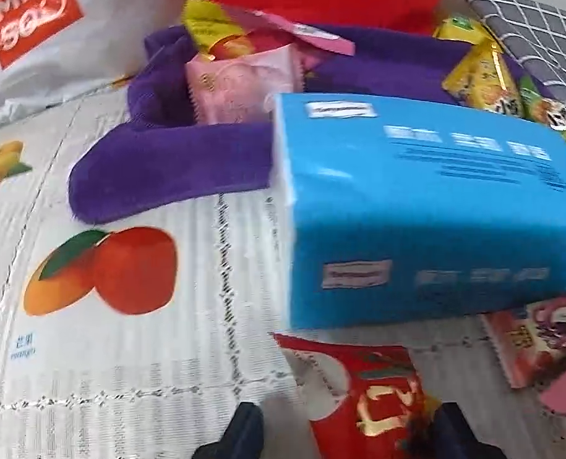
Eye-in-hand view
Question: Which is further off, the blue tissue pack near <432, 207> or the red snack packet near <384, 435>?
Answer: The blue tissue pack

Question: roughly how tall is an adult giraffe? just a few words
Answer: about 4.5 to 5.5 metres

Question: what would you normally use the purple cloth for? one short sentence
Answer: it looks like a towel, so it's for drying or wiping things.

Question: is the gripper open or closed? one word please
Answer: open

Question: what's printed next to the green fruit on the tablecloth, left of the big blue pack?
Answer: the fruit is red and orange, not green

